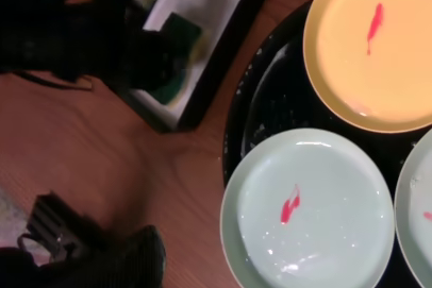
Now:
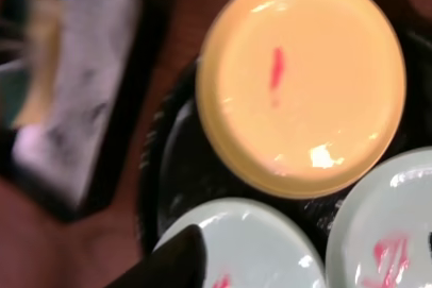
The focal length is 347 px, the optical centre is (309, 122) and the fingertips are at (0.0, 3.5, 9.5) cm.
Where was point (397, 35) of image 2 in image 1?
out of view
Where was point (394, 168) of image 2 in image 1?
out of view
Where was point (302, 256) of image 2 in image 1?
[372, 186]
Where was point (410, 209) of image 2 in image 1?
out of view
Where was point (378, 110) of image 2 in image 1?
out of view
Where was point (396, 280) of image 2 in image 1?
out of view
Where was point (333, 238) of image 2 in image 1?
[405, 171]
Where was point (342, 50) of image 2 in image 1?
out of view
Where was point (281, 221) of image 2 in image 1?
[356, 153]
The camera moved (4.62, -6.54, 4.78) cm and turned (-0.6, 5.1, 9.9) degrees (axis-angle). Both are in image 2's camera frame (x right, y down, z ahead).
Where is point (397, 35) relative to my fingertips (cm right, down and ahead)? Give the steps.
In image 1: out of view, so can't triangulate
Depth ~ 27.2 cm
Right of the camera = (x - centre x) * depth / focal length = (397 - 309) * 27.2 / 347 = 6.9 cm
Down from the camera = (y - centre y) * depth / focal length = (35 - 122) * 27.2 / 347 = -6.8 cm
From the fingertips = (right, down, depth) - fingertips = (6.9, -6.8, 27.2) - (0.0, 3.5, 9.5) = (6.9, -10.3, 17.7) cm
Would the fingertips close on that exact spot? no
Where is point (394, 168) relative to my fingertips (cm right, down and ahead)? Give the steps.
In image 1: out of view, so can't triangulate
Depth ~ 26.0 cm
Right of the camera = (x - centre x) * depth / focal length = (394 - 309) * 26.0 / 347 = 6.4 cm
Down from the camera = (y - centre y) * depth / focal length = (168 - 122) * 26.0 / 347 = 3.4 cm
From the fingertips = (right, down, depth) - fingertips = (6.4, 3.4, 26.0) - (0.0, 3.5, 9.5) = (6.4, -0.1, 16.5) cm
Would the fingertips close on that exact spot? no
